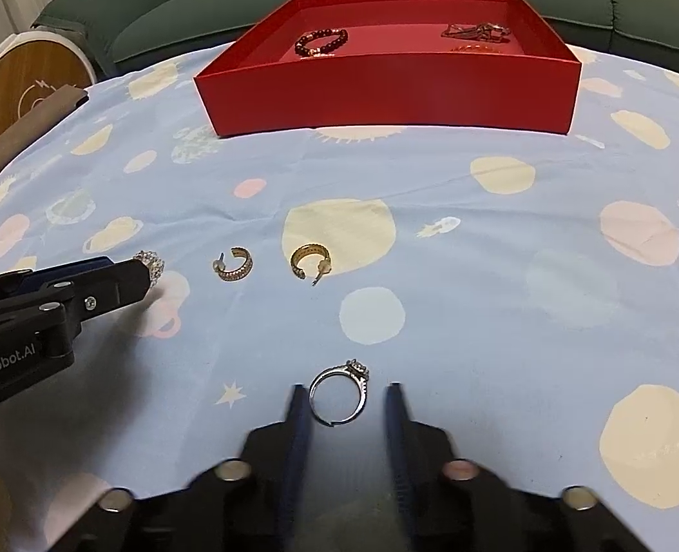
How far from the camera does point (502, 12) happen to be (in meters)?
0.332

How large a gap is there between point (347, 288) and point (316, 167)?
0.291 feet

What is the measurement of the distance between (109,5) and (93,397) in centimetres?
142.4

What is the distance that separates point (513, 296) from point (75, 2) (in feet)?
5.026

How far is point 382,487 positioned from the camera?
11.0 cm

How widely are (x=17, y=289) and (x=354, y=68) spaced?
20.7cm

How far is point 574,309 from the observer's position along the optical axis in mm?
135

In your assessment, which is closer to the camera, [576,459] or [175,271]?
[576,459]

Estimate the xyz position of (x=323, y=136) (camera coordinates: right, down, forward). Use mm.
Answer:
(-10, -87, 238)

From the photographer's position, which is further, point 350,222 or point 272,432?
point 350,222

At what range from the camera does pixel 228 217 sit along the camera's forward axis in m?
0.205

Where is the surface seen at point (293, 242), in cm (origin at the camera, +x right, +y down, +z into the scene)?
(-2.1, -1.6, 18.4)

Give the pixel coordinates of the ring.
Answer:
[341, 394]

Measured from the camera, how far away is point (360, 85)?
0.215 metres

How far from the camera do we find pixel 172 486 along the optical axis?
0.390 ft

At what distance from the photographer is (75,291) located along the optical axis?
0.123m

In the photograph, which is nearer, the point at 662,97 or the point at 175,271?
the point at 175,271

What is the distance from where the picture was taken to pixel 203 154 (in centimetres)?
25.6
